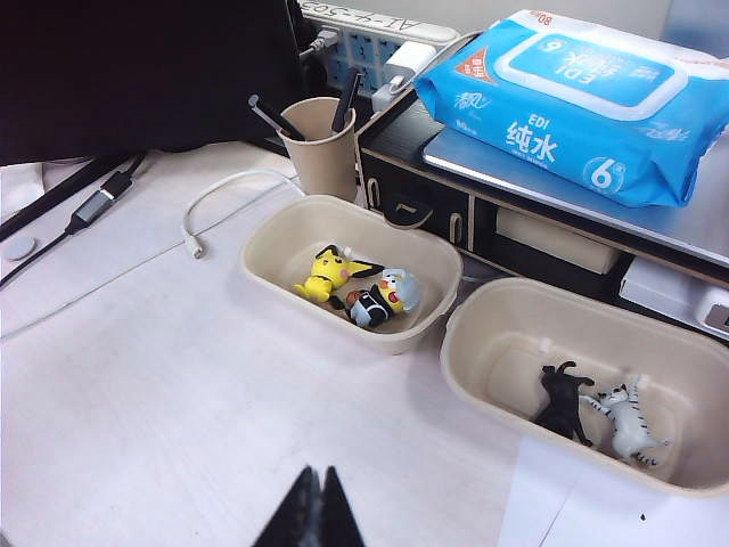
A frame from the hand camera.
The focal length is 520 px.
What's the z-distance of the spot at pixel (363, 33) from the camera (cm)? Approximately 60.9cm.
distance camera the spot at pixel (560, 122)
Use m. It's about 0.329m away.
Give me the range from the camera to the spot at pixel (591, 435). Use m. Somewhere near 0.355m.
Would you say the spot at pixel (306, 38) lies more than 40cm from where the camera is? Yes.
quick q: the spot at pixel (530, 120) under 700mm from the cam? Yes.
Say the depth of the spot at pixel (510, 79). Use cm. Around 35.9cm.
